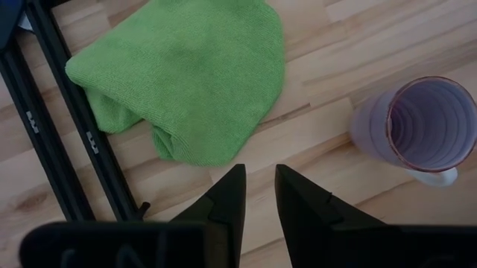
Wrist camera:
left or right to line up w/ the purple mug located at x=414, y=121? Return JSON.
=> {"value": "right"}
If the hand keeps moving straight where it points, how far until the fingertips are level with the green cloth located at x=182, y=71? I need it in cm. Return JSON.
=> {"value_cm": 19.0}
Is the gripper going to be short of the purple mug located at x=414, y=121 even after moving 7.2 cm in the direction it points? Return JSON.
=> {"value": true}
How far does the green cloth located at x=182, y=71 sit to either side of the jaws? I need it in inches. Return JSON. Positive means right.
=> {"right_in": -3.0}
